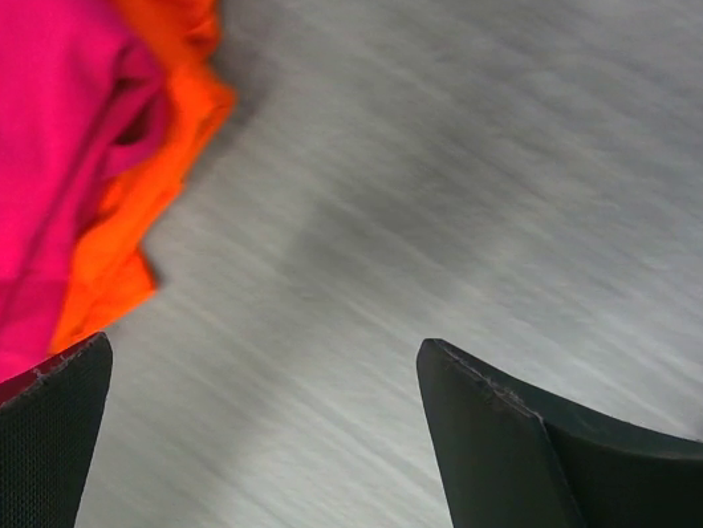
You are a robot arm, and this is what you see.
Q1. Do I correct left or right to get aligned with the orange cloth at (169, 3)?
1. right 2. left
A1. 2

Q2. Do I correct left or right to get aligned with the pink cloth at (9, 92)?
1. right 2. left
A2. 2

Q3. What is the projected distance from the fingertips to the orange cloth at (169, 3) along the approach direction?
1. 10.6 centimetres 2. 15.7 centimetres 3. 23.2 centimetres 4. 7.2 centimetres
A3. 1

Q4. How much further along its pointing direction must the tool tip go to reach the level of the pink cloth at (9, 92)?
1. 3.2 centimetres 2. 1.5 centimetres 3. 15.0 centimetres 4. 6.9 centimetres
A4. 4

